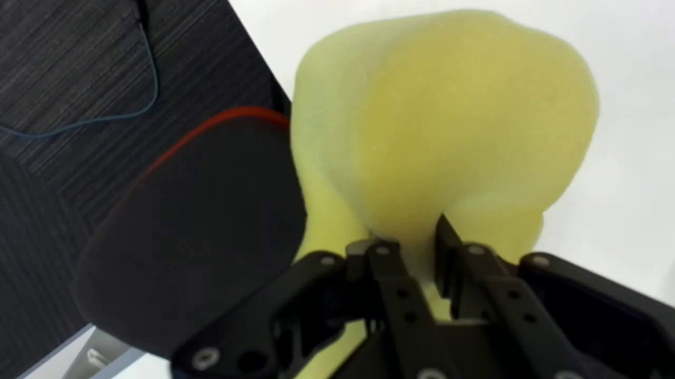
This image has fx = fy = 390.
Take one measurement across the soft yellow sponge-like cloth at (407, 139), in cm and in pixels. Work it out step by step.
True size ≈ 11.5 cm
Opposite edges: (295, 91), (554, 202)
Size in the image = √((554 - 295)² + (202 - 91)²) = 282 px
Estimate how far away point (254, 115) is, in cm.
54.5
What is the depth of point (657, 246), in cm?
30.7
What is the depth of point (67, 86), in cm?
90.5
